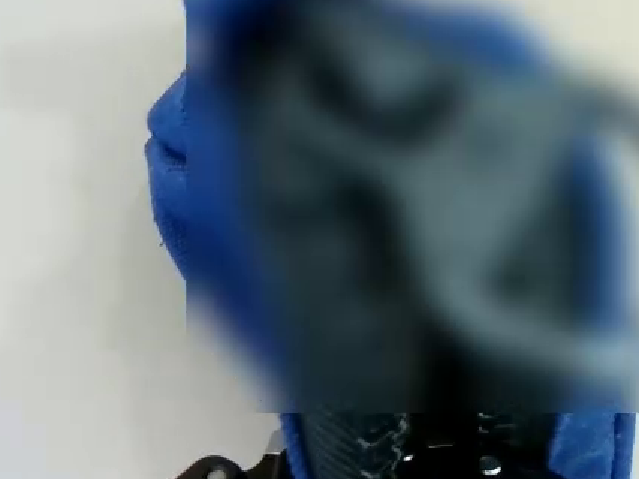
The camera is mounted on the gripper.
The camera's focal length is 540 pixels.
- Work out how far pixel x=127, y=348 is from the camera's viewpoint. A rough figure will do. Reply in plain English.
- Looking through the camera, pixel x=127, y=348 is about 0.16 m away.
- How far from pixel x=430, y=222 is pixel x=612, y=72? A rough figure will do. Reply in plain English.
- The real-world distance between pixel x=612, y=72 and pixel x=430, y=222 is approximately 0.13 m.
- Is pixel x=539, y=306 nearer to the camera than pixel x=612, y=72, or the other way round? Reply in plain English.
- Of pixel x=612, y=72 and pixel x=539, y=306, nearest the camera position is pixel x=539, y=306.
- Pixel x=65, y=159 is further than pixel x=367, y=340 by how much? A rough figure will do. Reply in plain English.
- Taking pixel x=367, y=340 as the reference, pixel x=65, y=159 is farther away by 0.07 m.
